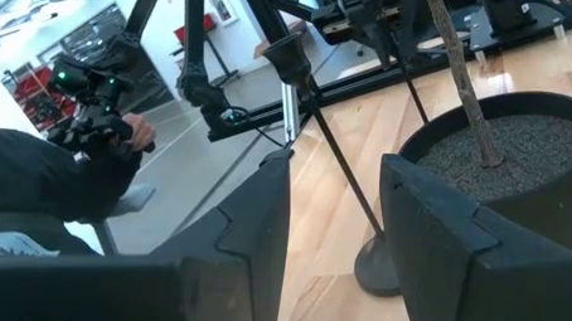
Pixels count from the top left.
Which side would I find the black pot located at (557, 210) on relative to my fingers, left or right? right
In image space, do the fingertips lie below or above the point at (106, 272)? In the photo, the fingertips are above the point at (106, 272).
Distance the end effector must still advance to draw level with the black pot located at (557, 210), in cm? Still 7.7 centimetres.
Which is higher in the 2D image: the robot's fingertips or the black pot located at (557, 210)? In the 2D image, the robot's fingertips appear higher than the black pot located at (557, 210).
